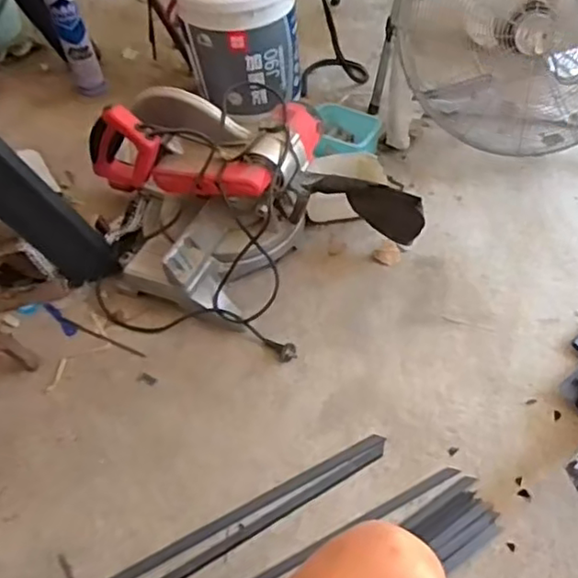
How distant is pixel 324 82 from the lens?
171.6 centimetres

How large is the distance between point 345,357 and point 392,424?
0.156 m

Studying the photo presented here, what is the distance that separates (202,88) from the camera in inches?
63.93

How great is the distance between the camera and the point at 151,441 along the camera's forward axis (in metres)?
1.098

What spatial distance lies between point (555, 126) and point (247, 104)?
74.2 cm

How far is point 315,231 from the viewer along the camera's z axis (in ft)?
4.383

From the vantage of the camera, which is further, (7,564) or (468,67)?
(468,67)

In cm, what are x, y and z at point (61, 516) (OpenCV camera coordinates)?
(-34.5, 35.2, 105.0)

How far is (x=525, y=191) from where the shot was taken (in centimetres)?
135.6

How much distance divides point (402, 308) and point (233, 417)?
14.75 inches

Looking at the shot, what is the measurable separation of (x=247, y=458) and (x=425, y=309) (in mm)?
426

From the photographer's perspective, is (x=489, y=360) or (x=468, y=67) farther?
(x=468, y=67)

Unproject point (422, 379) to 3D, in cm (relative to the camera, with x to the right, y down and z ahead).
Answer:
(24.1, 16.3, 110.2)

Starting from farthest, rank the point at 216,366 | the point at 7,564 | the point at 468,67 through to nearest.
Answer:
1. the point at 468,67
2. the point at 216,366
3. the point at 7,564

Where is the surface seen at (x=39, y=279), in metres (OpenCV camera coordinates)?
(-0.477, -0.020, 1.306)

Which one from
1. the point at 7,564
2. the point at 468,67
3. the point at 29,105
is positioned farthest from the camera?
the point at 29,105

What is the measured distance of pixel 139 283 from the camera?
1.276 meters

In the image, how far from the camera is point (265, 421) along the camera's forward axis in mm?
1097

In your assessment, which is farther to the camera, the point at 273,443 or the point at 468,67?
the point at 468,67

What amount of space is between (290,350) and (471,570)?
0.474m

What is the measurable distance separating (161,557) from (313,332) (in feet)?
1.446

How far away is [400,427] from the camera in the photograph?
104.5 centimetres

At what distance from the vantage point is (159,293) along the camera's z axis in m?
1.240
